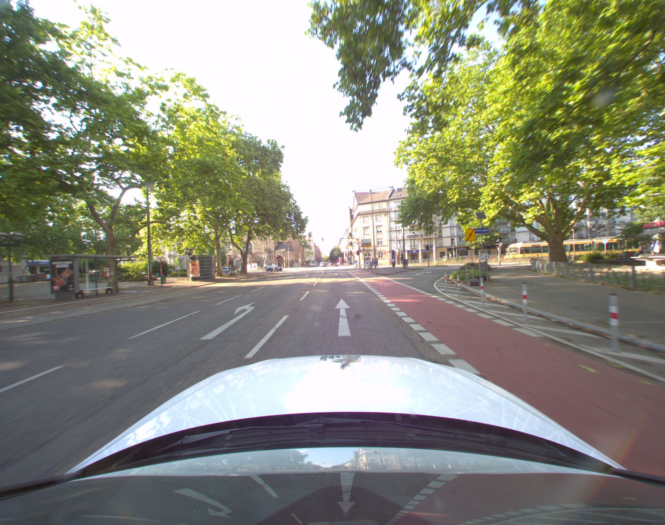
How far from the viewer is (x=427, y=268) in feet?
104

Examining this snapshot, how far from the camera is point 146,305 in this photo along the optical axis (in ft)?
35.8

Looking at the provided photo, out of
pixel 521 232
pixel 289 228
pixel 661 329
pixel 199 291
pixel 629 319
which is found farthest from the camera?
pixel 521 232

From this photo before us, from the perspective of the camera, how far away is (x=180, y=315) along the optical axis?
25.3ft

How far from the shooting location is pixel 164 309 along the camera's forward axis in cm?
922

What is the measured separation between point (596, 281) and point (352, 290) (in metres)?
10.7

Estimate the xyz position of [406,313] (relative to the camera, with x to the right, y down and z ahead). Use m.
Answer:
(1.95, 1.48, 7.02)

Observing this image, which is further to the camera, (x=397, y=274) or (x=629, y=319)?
(x=397, y=274)

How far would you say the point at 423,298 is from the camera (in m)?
9.51

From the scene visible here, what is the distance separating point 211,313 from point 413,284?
1061cm

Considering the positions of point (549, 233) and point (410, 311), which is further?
point (549, 233)

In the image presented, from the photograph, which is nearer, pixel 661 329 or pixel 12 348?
pixel 661 329

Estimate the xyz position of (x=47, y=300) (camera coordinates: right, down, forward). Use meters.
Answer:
(-16.45, 2.19, 14.11)

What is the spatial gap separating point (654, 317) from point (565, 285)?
5.83 m

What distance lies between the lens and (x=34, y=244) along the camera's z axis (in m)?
48.4

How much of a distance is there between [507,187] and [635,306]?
4.37 meters

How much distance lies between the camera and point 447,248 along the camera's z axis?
69.9 metres

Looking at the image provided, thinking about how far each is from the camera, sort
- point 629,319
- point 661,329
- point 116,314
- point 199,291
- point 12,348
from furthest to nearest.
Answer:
point 199,291
point 116,314
point 629,319
point 12,348
point 661,329

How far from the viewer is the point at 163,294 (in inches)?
644

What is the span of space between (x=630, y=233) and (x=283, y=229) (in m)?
44.8

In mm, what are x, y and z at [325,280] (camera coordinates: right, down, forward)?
(-926, 1521, 20269)

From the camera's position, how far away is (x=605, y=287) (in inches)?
374

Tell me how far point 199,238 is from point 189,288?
1945cm
